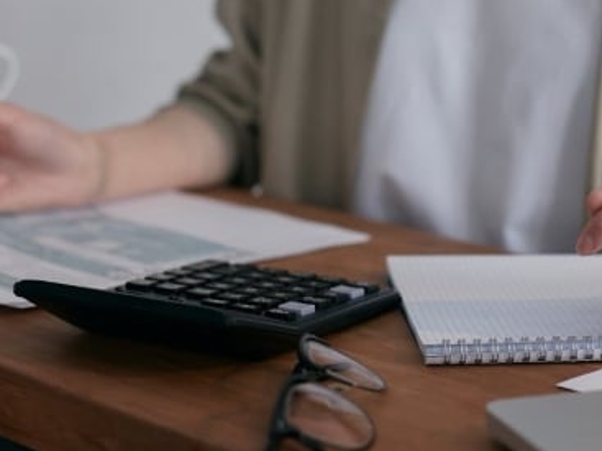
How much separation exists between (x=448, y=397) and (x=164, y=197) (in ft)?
1.95

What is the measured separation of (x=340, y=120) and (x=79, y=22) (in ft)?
2.52

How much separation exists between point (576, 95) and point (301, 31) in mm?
325

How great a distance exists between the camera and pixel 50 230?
1.09m

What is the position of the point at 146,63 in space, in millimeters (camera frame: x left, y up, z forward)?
(240, 253, 2129)

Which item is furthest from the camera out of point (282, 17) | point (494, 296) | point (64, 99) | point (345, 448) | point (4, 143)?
point (64, 99)

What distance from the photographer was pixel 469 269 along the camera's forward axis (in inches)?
37.3

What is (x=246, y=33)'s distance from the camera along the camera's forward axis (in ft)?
4.75

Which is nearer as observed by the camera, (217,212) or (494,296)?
(494,296)

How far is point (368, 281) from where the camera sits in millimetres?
949

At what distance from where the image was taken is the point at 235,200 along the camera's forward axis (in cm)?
127

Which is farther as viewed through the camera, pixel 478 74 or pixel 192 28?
pixel 192 28

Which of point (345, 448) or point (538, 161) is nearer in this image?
point (345, 448)

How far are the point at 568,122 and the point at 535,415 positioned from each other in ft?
2.00

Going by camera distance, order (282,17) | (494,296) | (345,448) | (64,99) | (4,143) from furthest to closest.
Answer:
(64,99), (282,17), (4,143), (494,296), (345,448)

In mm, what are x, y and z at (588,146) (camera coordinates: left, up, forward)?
(-250, 69, 1171)

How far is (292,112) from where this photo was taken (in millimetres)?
1388

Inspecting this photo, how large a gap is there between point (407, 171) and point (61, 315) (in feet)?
1.83

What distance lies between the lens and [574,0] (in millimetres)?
1168

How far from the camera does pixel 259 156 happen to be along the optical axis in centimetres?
143

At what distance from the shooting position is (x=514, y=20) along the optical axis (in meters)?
1.22

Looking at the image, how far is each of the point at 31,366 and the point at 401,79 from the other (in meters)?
0.62

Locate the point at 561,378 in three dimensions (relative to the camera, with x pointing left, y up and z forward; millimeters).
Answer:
(-141, -82, 726)
